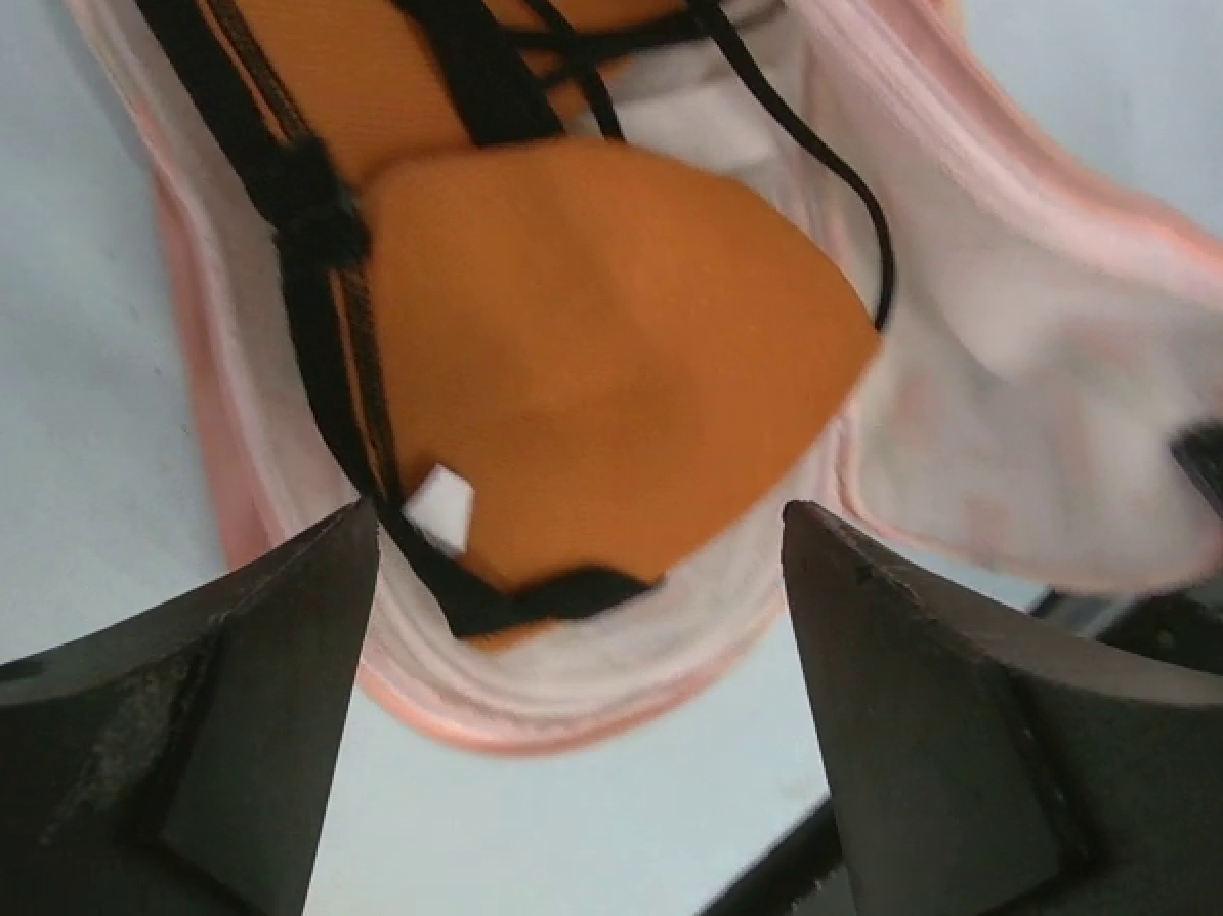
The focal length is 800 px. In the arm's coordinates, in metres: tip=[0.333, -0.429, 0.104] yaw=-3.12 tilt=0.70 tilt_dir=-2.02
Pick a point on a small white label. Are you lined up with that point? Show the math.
Small white label: at (443, 511)
Going straight down, the gripper lands at: (504, 434)
Error right in the picture ≈ -0.015 m
Error up in the picture ≈ -0.017 m
Picture right, in the arm's axes = (cos(yaw), sin(yaw)) = (cos(-3.12), sin(-3.12)) = (-1.000, -0.022)
Picture up, in the arm's axes = (-sin(yaw), cos(yaw)) = (0.022, -1.000)
Move = error right · picture right + error up · picture up = -0.015 · (-1.000, -0.022) + (-0.017) · (0.022, -1.000) = (0.015, 0.017) m
Goal = tip + move = (0.333, -0.429) + (0.015, 0.017) = (0.348, -0.412) m
Distance to move = √(0.015² + 0.017²) = 0.023 m
Lined up (within 0.02 m)? 0.023 ≥ 0.02, so no
